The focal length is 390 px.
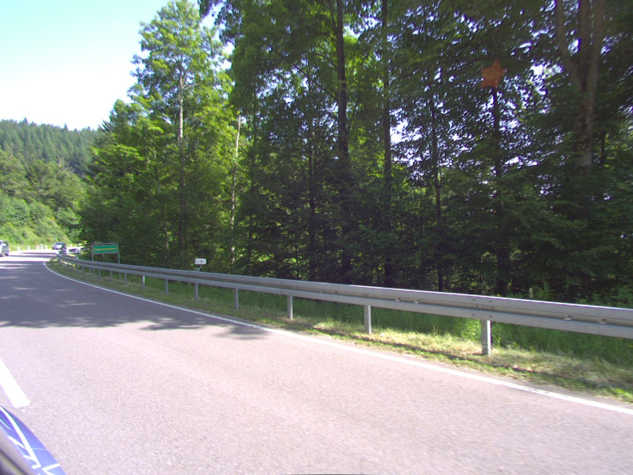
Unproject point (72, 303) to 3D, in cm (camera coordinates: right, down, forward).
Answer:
(-637, 167, 1059)

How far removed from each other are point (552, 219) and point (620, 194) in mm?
2195

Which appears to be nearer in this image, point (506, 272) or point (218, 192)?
point (506, 272)

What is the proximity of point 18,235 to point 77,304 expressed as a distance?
8872cm

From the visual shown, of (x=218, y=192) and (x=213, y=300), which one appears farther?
(x=218, y=192)

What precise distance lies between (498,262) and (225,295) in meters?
8.70

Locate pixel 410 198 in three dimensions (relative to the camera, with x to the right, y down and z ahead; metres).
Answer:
(2.41, -0.96, 9.99)

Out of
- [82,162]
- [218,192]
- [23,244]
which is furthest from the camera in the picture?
[23,244]

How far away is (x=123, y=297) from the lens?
474 inches

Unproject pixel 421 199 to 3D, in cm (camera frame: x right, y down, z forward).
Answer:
(304, -106, 1124)

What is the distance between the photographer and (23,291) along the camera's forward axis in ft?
45.4

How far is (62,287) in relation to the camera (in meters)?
14.9

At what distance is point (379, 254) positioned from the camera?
1043 cm

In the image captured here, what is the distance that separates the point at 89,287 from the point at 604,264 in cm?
1609

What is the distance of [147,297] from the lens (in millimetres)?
11680

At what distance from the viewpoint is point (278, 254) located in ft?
47.9

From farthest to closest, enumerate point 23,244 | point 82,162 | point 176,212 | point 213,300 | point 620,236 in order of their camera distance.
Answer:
point 23,244 > point 82,162 > point 176,212 > point 213,300 > point 620,236

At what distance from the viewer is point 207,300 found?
38.6 ft

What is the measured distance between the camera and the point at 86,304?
34.7ft

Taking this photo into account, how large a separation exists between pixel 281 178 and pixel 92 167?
37.8 meters

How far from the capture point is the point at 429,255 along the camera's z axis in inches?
368

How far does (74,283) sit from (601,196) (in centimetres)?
1896

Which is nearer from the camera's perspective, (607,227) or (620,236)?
(620,236)
